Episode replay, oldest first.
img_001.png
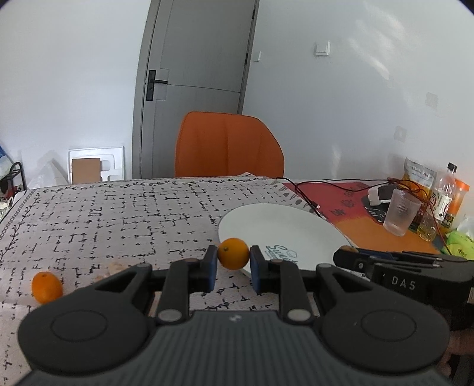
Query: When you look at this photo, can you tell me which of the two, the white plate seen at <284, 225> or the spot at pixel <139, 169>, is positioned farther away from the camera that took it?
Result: I'd go with the spot at pixel <139, 169>.
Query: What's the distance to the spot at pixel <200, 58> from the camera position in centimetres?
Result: 145.7 cm, roughly.
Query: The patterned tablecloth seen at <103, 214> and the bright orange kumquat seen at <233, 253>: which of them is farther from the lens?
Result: The patterned tablecloth is deeper.
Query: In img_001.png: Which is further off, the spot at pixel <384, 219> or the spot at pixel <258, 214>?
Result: I'd go with the spot at pixel <384, 219>.
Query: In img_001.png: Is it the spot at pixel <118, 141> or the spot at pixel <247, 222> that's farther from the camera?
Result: The spot at pixel <118, 141>, by depth.
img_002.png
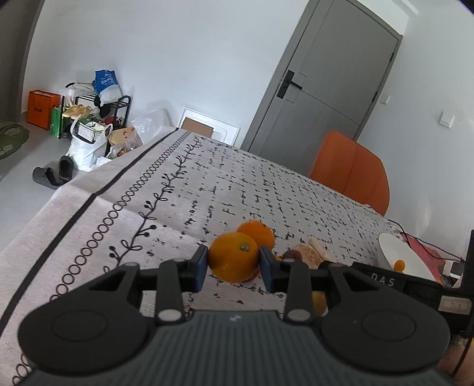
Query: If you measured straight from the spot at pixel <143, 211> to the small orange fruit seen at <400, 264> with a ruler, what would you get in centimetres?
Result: approx 44.7 cm
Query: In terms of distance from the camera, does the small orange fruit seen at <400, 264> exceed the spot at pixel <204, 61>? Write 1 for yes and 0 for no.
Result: 0
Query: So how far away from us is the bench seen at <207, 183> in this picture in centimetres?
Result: Estimated at 33.4 cm.
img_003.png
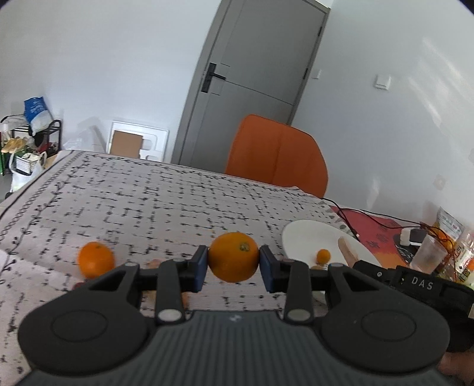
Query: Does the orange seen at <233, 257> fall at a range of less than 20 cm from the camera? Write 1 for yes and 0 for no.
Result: 1
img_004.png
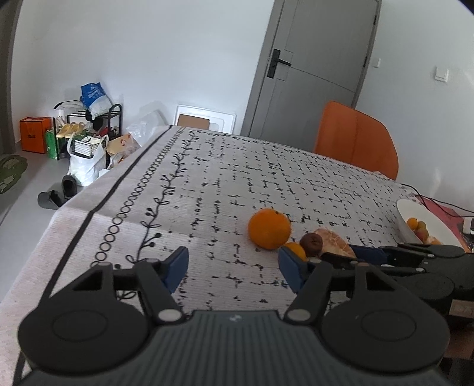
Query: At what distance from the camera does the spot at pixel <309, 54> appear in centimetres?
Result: Estimated at 136.6 cm.
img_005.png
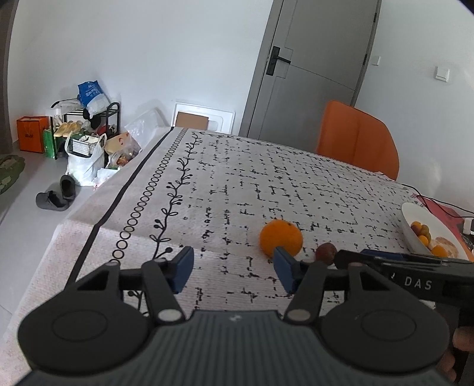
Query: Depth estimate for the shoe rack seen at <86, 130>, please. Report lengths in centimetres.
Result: 135.7 cm.
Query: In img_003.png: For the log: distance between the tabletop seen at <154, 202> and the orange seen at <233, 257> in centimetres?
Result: My estimate is 26.4 cm.
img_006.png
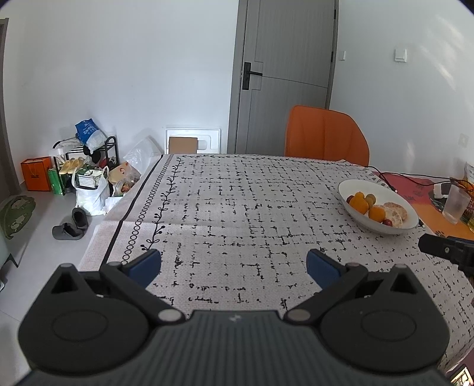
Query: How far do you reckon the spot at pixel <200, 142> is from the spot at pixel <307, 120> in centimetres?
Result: Roughly 112.5 cm in a straight line.
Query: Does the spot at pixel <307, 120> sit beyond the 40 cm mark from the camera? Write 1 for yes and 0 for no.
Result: 1
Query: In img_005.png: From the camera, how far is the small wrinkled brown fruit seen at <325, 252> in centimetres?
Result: Roughly 21.3 cm from the viewpoint.
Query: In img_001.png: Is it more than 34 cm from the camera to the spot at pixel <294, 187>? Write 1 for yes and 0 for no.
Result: 1
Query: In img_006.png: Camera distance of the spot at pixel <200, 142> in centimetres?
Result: Roughly 183.4 cm.
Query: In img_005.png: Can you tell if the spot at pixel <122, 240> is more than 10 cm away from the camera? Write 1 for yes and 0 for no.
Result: 1
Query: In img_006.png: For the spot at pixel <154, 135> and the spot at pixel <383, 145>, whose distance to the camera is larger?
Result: Probably the spot at pixel <154, 135>.
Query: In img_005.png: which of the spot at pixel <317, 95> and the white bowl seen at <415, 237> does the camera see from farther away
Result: The spot at pixel <317, 95> is the more distant one.
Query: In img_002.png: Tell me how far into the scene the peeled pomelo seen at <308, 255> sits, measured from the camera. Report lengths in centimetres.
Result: Depth: 25.7 cm.
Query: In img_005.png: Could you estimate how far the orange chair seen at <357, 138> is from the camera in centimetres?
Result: Around 80.2 cm.
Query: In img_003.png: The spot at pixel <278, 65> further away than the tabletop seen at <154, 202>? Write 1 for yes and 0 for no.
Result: 1
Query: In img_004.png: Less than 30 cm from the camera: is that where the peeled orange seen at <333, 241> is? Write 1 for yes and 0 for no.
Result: 1
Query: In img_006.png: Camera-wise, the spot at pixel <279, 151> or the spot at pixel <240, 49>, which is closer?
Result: Looks like the spot at pixel <240, 49>.
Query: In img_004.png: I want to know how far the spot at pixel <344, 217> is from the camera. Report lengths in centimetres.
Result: Maybe 30.1 cm.
